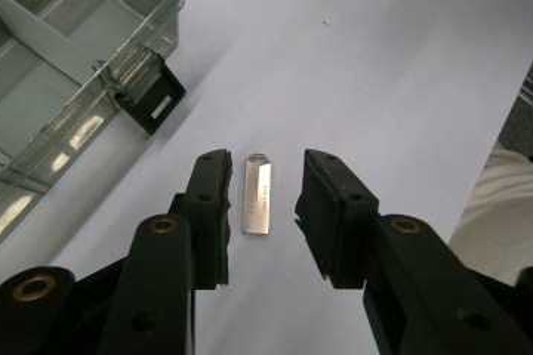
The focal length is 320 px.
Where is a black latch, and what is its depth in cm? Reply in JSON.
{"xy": [154, 105], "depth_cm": 14.5}
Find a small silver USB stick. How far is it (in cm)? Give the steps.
Position in the image: (258, 194)
Edge pixels: (256, 154), (256, 234)
Span in pixels = 234 - 154 = 80 px
Physical span: about 3.9 cm
Distance from the camera = focal length * physical span / span in pixels = 320 * 3.9 / 80 = 15.6 cm
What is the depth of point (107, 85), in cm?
12.2
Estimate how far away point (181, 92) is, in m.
0.151
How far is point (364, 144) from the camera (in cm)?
17.4
